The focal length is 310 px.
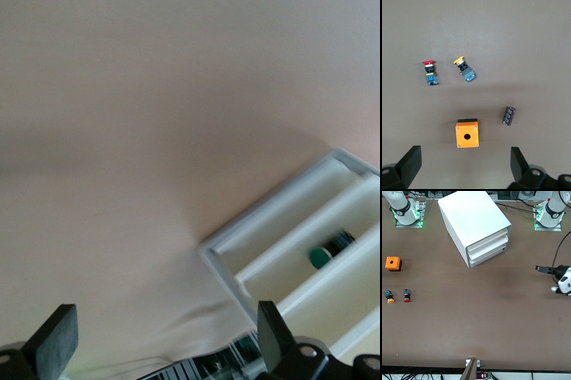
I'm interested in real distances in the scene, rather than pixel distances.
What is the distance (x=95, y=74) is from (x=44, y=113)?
55mm

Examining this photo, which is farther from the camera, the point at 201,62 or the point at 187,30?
the point at 201,62

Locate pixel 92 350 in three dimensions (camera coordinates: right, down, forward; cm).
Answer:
(-17.0, 27.8, 52.4)

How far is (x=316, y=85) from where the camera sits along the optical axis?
1.316ft

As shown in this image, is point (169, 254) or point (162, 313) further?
point (162, 313)

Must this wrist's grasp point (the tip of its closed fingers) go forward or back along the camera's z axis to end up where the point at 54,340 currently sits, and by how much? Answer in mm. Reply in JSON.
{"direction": "back", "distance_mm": 39}

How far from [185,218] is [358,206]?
269 millimetres

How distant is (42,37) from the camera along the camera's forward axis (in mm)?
227

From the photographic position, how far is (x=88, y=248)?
0.376 metres

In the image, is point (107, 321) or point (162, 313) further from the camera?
point (162, 313)

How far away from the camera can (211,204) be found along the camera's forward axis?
0.443 m

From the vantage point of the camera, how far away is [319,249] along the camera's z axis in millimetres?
484

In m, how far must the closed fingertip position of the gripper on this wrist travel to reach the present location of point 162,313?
0.438

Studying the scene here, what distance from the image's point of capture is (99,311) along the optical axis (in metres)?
0.467

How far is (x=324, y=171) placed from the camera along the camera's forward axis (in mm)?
471

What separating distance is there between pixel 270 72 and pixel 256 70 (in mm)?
21

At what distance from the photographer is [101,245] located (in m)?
0.385

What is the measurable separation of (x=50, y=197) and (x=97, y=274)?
0.494 ft

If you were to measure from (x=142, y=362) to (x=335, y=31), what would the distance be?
69.2 cm

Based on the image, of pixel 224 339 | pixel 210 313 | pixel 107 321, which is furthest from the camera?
pixel 224 339

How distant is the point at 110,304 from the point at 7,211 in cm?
24.0

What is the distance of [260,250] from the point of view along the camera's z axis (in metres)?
0.473

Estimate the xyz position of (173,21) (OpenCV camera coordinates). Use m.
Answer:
(-0.014, -0.147, 0.266)

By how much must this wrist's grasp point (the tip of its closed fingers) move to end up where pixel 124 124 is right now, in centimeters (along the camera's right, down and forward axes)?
(-5.3, -12.9, 13.8)

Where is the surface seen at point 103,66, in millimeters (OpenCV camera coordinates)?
(-73, -105, 261)

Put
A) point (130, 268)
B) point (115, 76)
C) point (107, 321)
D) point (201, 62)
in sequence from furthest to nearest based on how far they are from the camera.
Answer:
point (107, 321) → point (130, 268) → point (201, 62) → point (115, 76)

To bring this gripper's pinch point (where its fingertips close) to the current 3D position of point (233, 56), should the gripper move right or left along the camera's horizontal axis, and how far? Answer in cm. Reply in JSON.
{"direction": "right", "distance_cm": 5.6}
